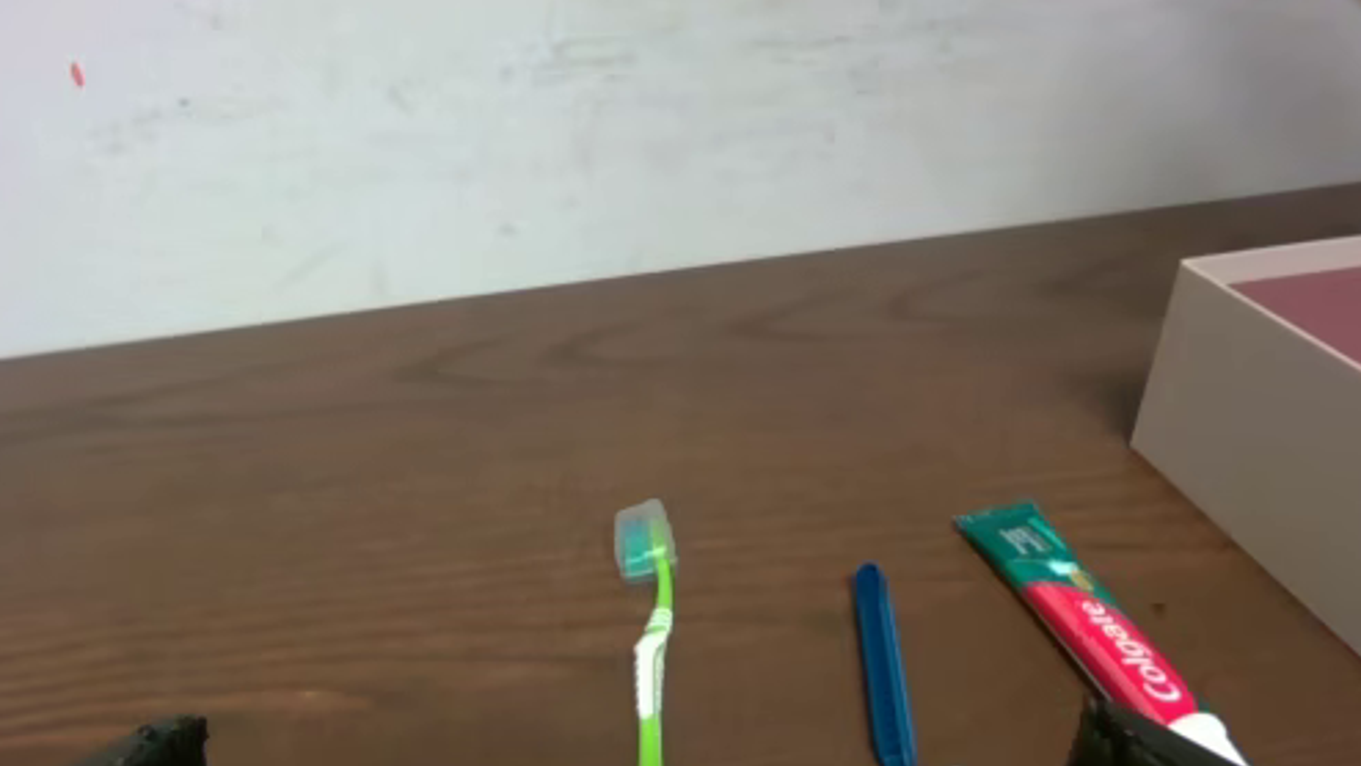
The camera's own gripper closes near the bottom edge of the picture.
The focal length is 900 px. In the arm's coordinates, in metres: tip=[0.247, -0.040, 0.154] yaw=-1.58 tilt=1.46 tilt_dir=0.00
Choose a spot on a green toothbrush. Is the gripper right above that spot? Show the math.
Green toothbrush: at (643, 522)
Spot straight below the gripper: below the picture
Error right in the picture ≈ 0.003 m
Error up in the picture ≈ 0.236 m
Picture right, in the arm's axes = (cos(yaw), sin(yaw)) = (cos(-1.58), sin(-1.58)) = (-0.009, -1.000)
Picture up, in the arm's axes = (-sin(yaw), cos(yaw)) = (1.000, -0.009)
Move = error right × picture right + error up × picture up = 0.003 × (-0.009, -1.000) + 0.236 × (1.000, -0.009) = (0.236, -0.005) m
New position = tip + move = (0.247, -0.040) + (0.236, -0.005) = (0.483, -0.045) m
Length of the move = √(0.236² + (-0.005)²) = 0.236 m
Lined up (within 0.02 m)? 0.236 ≥ 0.02, so no
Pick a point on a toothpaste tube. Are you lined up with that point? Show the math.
Toothpaste tube: at (1009, 533)
Spot straight below the gripper: below the picture
Error right in the picture ≈ 0.146 m
Error up in the picture ≈ 0.214 m
Picture right, in the arm's axes = (cos(yaw), sin(yaw)) = (cos(-1.58), sin(-1.58)) = (-0.009, -1.000)
Picture up, in the arm's axes = (-sin(yaw), cos(yaw)) = (1.000, -0.009)
Move = error right × picture right + error up × picture up = 0.146 × (-0.009, -1.000) + 0.214 × (1.000, -0.009) = (0.213, -0.148) m
New position = tip + move = (0.247, -0.040) + (0.213, -0.148) = (0.460, -0.188) m
Length of the move = √(0.213² + (-0.148)²) = 0.259 m
Lined up (within 0.02 m)? 0.259 ≥ 0.02, so no
